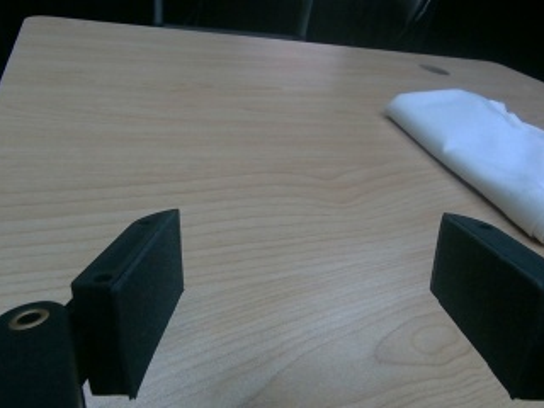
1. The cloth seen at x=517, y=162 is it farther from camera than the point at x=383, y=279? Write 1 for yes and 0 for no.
1
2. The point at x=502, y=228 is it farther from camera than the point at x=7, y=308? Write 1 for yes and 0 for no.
1
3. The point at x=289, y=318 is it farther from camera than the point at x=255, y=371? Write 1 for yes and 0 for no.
1
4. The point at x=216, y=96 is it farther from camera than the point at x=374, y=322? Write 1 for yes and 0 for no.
1
